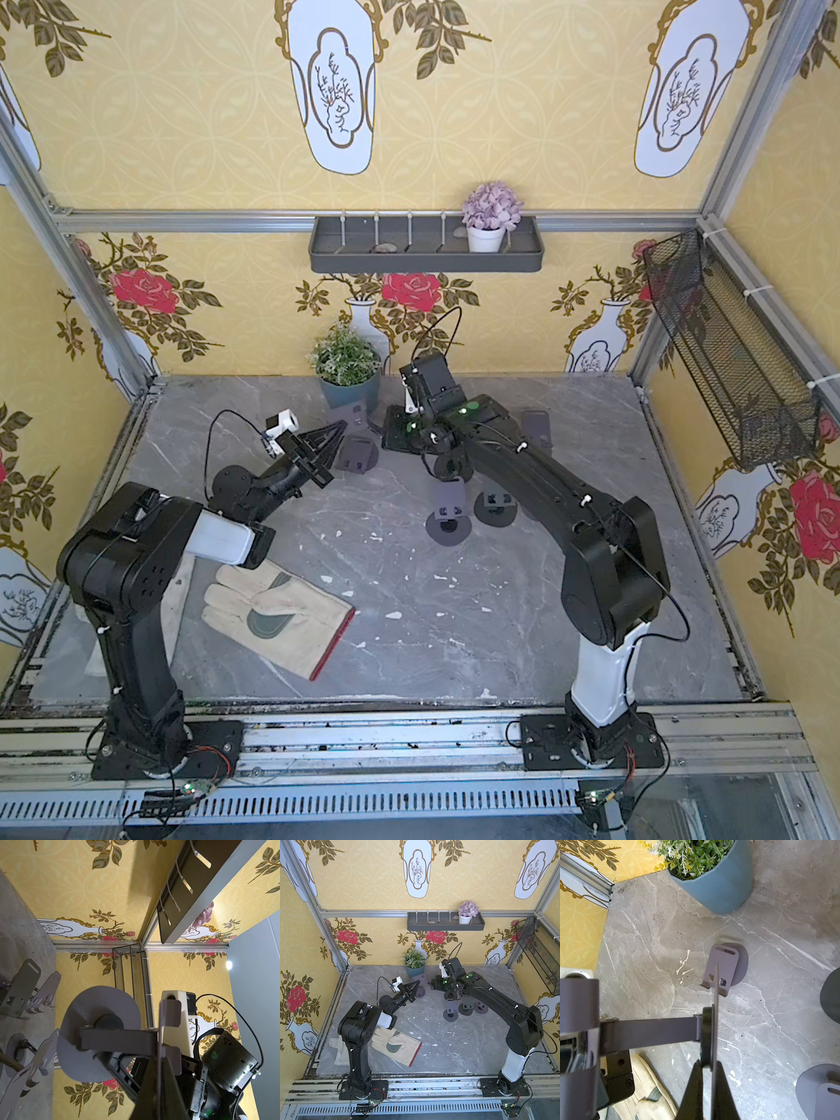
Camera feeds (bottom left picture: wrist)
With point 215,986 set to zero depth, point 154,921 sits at -32 centimeters.
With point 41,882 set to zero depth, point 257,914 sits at 23 centimeters.
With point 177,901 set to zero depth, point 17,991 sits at -11 centimeters.
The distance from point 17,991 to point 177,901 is 35 centimeters.
